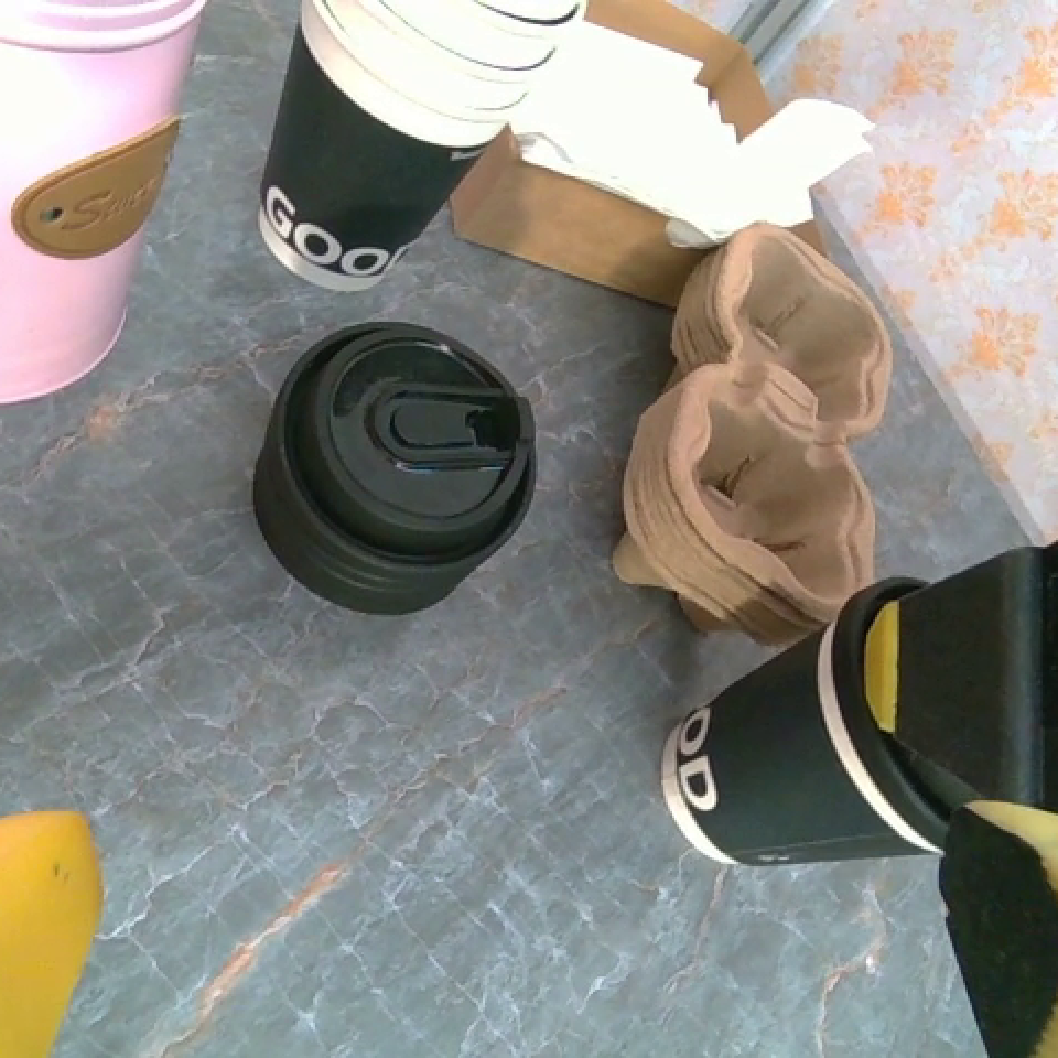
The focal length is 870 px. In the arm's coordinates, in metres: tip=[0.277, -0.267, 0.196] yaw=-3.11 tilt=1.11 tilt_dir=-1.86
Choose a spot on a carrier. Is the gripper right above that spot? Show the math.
Carrier: pixel (765, 441)
Where the gripper would land: (156, 988)
Gap right in the image: about 0.200 m
Gap up in the image: about 0.216 m
Image right, in the arm's axes = (cos(yaw), sin(yaw)) = (cos(-3.11), sin(-3.11)) = (-1.000, -0.032)
Image up, in the arm's axes = (-sin(yaw), cos(yaw)) = (0.032, -1.000)
Move = gap right * image right + gap up * image up = 0.200 * (-1.000, -0.032) + 0.216 * (0.032, -1.000) = (-0.193, -0.222) m
Goal = tip + move = (0.277, -0.267) + (-0.193, -0.222) = (0.084, -0.489) m
Distance to move = sqrt((-0.193)^2 + (-0.222)^2) = 0.294 m
Lined up (within 0.02 m)? 0.294 >= 0.02, so no
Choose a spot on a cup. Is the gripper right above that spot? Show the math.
Cup: pixel (792, 761)
Where the gripper would land: (156, 988)
Gap right in the image: about 0.165 m
Gap up in the image: about 0.065 m
Image right, in the arm's axes = (cos(yaw), sin(yaw)) = (cos(-3.11), sin(-3.11)) = (-1.000, -0.032)
Image up, in the arm's axes = (-sin(yaw), cos(yaw)) = (0.032, -1.000)
Move = gap right * image right + gap up * image up = 0.165 * (-1.000, -0.032) + 0.065 * (0.032, -1.000) = (-0.163, -0.070) m
Goal = tip + move = (0.277, -0.267) + (-0.163, -0.070) = (0.114, -0.337) m
Distance to move = sqrt((-0.163)^2 + (-0.070)^2) = 0.177 m
Lined up (within 0.02 m)? 0.177 >= 0.02, so no
